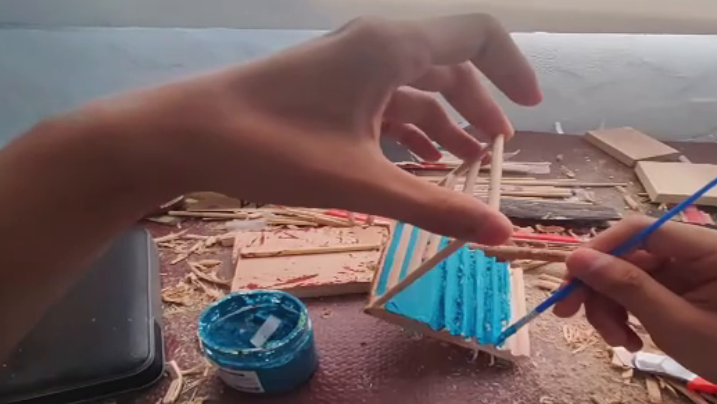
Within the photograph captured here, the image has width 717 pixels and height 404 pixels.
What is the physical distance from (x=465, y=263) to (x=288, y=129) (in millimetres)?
174

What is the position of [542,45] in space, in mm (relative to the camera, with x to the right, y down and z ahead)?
(212, -232, 542)

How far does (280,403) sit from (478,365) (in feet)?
0.38

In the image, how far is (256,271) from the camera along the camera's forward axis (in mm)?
310

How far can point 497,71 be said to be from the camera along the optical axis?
17.6 cm

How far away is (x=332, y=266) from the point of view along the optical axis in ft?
1.03

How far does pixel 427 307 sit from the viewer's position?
0.23 meters

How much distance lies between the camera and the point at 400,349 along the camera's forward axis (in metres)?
0.26

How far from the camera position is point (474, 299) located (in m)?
0.25

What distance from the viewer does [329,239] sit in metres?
0.35

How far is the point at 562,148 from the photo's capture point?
0.55 meters

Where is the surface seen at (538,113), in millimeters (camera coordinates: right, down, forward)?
(237, -152, 601)

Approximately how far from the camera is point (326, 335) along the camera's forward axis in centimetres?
27.0

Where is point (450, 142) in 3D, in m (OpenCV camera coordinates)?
(0.046, -0.038, 0.227)
